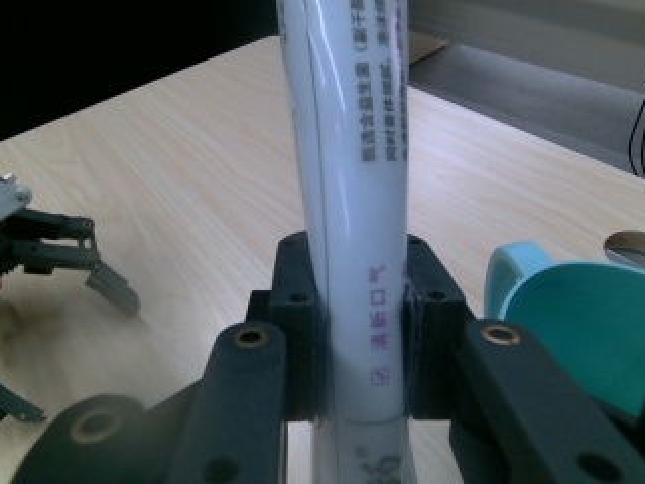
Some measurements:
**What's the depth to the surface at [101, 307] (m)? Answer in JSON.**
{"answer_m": 0.313}

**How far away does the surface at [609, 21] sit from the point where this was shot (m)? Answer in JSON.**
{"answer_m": 1.173}

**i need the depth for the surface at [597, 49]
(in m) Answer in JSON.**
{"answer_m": 1.232}

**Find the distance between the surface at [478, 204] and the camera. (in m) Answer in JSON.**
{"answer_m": 0.361}

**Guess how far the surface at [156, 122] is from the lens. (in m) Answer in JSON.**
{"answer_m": 0.502}

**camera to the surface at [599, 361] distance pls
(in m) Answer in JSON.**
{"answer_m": 0.202}

